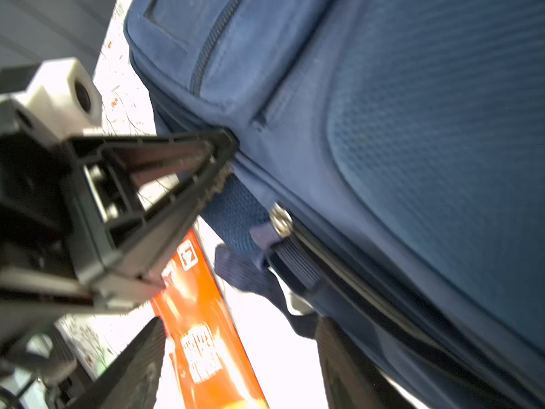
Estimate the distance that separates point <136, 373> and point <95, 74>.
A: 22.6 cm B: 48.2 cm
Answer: B: 48.2 cm
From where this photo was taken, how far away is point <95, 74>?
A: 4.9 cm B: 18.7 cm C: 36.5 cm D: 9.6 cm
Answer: C: 36.5 cm
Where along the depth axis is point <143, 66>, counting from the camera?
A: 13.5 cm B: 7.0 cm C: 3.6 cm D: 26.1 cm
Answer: A: 13.5 cm
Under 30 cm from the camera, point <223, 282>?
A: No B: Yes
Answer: B: Yes
